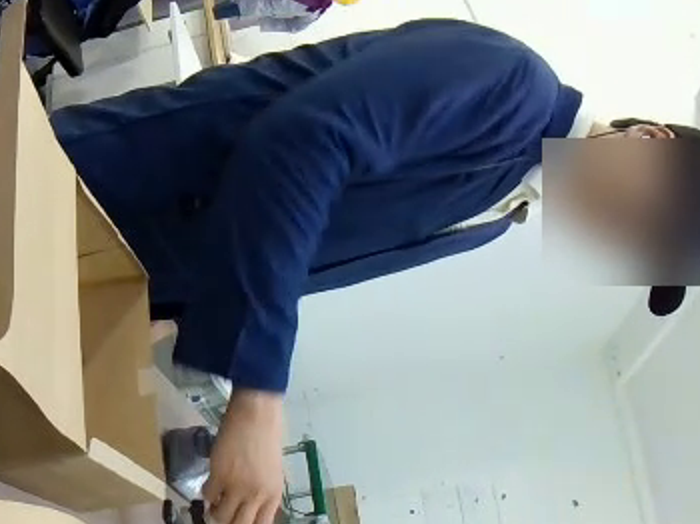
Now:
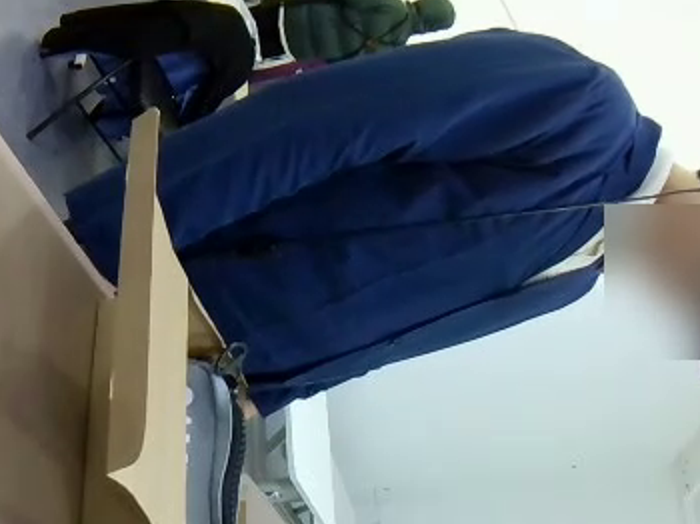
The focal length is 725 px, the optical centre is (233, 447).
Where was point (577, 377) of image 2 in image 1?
[500, 268]
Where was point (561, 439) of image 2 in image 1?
[487, 330]
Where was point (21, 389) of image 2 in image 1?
out of view
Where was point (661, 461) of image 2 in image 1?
[590, 349]
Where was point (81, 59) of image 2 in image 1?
out of view
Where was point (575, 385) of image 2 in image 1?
[498, 276]
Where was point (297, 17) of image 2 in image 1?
out of view
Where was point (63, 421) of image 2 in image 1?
out of view
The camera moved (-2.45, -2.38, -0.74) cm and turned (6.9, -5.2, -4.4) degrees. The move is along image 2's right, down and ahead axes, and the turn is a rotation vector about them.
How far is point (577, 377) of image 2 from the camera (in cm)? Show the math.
In image 1: (500, 268)
Lens distortion: too large to triangulate
Depth: about 331.8 cm
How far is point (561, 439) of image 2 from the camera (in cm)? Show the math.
In image 1: (487, 330)
Lens distortion: too large to triangulate
Depth: about 373.5 cm
